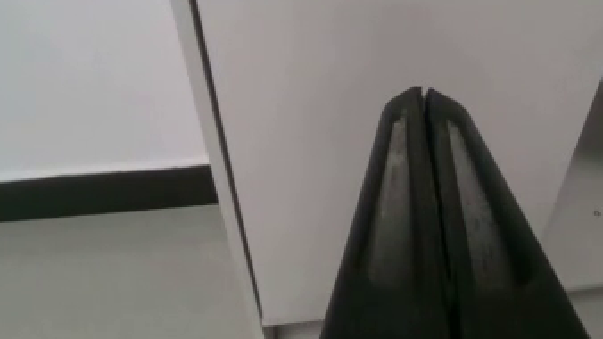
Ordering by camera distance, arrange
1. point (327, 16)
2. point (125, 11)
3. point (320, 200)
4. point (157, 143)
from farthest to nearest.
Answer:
point (157, 143)
point (125, 11)
point (320, 200)
point (327, 16)

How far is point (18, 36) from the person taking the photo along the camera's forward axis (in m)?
0.670

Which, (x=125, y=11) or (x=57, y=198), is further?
(x=57, y=198)

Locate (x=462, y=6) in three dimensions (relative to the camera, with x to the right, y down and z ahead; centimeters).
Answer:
(9.0, -9.1, 31.3)

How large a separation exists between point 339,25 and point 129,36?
41.9 centimetres

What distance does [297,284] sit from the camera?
0.500 metres

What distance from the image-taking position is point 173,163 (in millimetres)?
815

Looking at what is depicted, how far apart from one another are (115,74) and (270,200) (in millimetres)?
374

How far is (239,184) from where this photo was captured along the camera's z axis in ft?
1.313

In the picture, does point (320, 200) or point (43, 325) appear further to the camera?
point (43, 325)

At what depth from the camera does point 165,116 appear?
0.758 m

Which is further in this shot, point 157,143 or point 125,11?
point 157,143

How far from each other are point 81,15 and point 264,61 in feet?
1.310

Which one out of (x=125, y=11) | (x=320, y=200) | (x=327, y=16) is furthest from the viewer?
(x=125, y=11)

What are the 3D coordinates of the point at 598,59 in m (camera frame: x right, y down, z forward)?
(0.188, -0.069, 0.349)

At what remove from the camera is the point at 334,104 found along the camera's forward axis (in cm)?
35.7

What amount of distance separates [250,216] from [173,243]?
424 mm

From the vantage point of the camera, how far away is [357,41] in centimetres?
32.5

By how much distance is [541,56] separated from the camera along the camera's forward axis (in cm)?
34.3

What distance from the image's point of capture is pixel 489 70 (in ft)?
1.142

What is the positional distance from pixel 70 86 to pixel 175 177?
0.180m

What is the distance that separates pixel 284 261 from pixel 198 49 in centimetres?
21.3

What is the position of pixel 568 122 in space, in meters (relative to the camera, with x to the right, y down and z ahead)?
(0.185, -0.033, 0.387)
